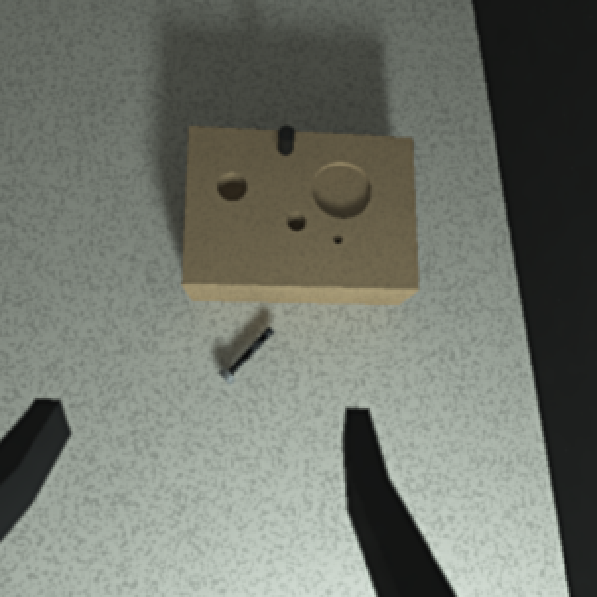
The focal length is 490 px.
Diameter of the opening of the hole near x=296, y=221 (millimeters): 15
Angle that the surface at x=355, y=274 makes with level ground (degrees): 0
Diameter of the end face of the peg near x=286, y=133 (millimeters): 12
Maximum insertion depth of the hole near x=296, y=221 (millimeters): 14
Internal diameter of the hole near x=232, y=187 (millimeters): 23
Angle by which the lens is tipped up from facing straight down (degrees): 14
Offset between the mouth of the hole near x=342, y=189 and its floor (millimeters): 5
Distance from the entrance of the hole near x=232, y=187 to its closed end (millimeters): 15
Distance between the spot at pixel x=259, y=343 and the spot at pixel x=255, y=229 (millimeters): 90
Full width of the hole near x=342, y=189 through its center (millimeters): 46
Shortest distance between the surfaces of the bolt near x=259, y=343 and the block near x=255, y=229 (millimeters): 21
